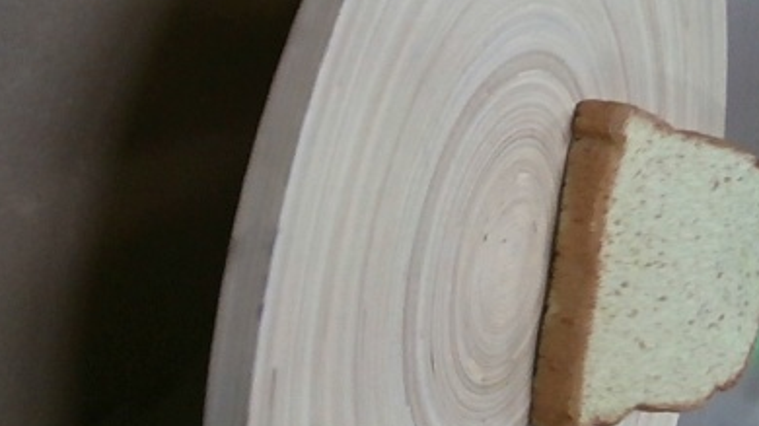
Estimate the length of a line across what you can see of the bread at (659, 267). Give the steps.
Real span ≈ 10.0 cm
Edge pixels: (638, 408), (681, 131)
Span in pixels = sqrt((681 - 638)^2 + (408 - 131)^2) = 280 px
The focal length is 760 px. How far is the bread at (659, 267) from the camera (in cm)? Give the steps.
Depth = focal length * real span / span in pixels = 760 * 10.0 / 280 = 27.1 cm
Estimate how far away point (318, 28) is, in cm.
10.6
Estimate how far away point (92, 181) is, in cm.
12.5
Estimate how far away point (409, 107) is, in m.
0.163
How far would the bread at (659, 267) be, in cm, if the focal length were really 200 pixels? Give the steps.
Depth = focal length * real span / span in pixels = 200 * 10.0 / 280 = 7.1 cm
